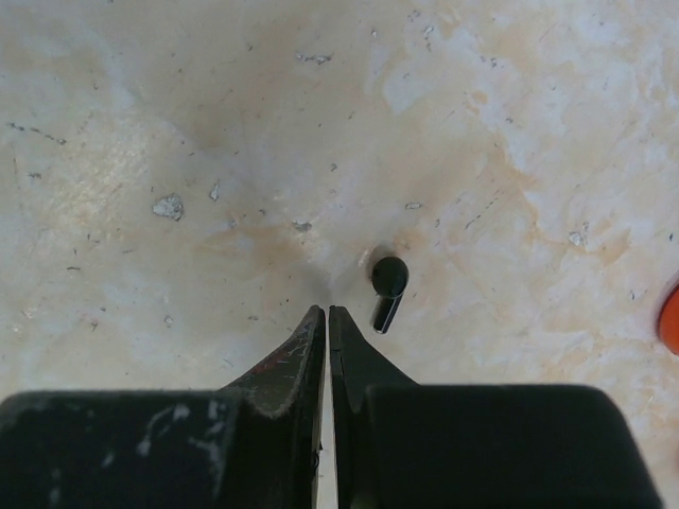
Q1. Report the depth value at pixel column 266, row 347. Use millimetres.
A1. 155 millimetres

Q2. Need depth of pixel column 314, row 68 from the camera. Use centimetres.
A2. 12.9 centimetres

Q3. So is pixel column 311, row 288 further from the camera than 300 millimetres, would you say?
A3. nope

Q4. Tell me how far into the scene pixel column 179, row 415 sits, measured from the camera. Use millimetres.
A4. 32 millimetres

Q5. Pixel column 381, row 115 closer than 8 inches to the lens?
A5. yep

